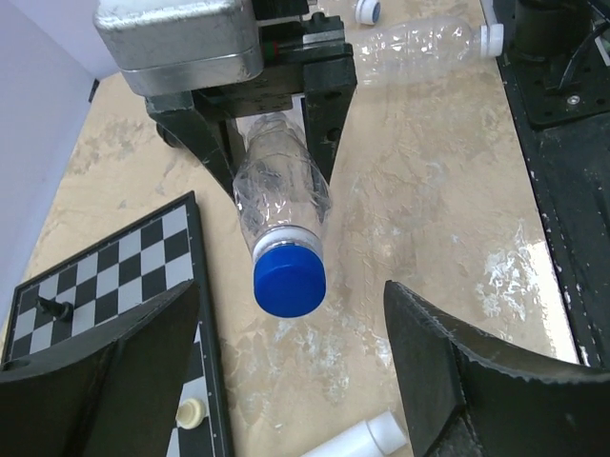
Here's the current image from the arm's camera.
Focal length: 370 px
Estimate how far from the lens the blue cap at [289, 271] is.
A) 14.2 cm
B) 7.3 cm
A) 14.2 cm

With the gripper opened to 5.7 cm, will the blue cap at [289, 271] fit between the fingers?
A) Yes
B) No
A) Yes

